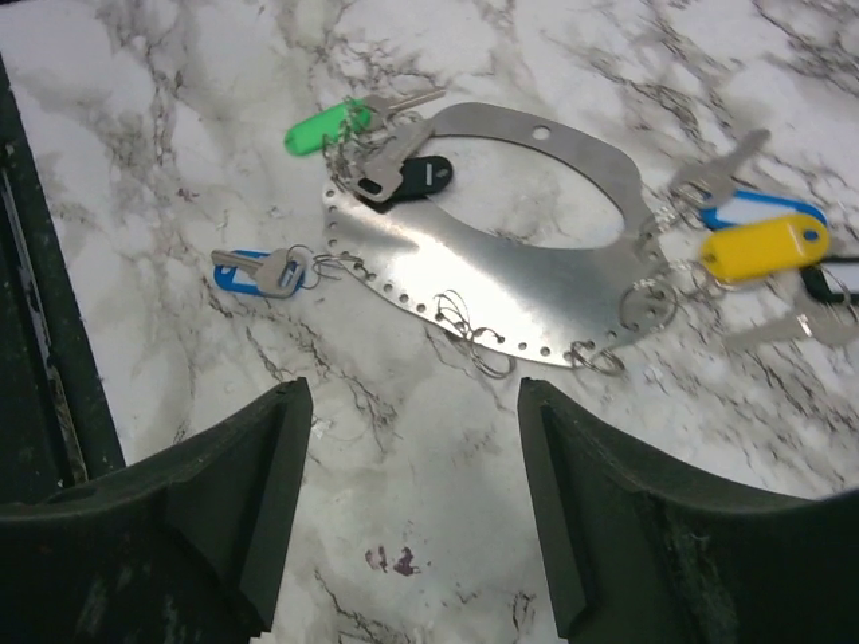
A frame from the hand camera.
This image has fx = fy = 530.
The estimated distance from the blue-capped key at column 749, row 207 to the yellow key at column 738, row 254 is 2.7 cm.
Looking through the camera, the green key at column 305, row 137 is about 27.9 cm away.
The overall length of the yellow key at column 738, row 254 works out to 4.9 cm.
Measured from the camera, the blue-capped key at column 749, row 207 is 22.4 cm away.
